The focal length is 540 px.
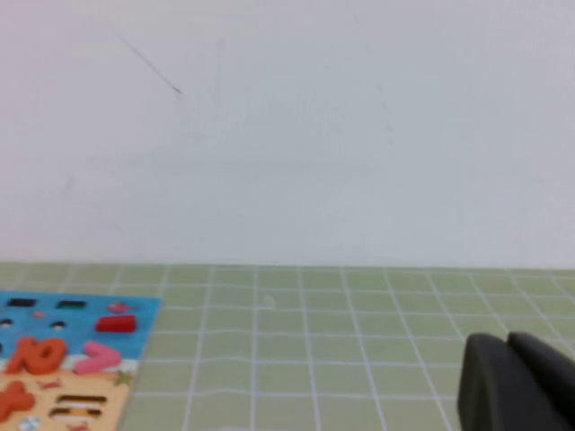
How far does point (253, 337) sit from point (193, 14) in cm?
29.9

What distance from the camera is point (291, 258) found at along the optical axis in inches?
23.91

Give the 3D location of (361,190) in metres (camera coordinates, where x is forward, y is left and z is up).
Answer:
(0.580, -0.087, 0.033)

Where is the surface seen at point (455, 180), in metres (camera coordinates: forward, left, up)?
(0.581, -0.186, 0.044)

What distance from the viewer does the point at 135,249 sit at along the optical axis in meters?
0.590

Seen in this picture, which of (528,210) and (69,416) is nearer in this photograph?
(69,416)

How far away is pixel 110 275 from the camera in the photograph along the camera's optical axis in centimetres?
56.7

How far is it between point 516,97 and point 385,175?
0.148m

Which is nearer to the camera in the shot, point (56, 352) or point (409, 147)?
point (56, 352)

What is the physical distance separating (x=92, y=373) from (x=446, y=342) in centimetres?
30.2

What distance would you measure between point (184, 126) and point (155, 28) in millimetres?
93

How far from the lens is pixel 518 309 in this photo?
551mm

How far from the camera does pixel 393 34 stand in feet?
1.698

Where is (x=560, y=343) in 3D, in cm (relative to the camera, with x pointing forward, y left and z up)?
(50.3, -25.7, -11.2)

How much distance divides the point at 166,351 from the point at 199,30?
0.961 feet

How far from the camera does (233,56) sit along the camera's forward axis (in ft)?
1.697

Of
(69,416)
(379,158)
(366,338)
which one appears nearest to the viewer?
(69,416)

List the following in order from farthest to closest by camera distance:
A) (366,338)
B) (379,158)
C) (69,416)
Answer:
(379,158), (366,338), (69,416)

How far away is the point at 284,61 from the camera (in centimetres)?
52.1

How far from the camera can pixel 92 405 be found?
15.55 inches

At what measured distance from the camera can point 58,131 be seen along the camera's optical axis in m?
0.536

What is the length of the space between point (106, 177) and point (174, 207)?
0.075 m
